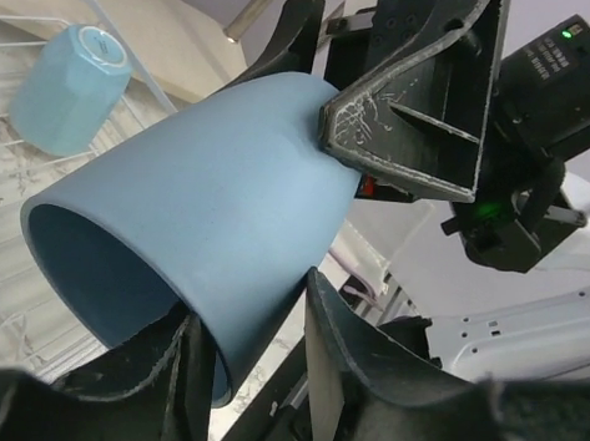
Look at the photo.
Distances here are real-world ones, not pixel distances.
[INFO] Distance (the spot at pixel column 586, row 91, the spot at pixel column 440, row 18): 11.1 centimeters.
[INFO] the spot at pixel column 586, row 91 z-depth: 25.4 centimeters.
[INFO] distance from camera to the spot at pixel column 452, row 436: 3.5 centimeters.
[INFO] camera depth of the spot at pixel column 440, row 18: 19.2 centimeters.
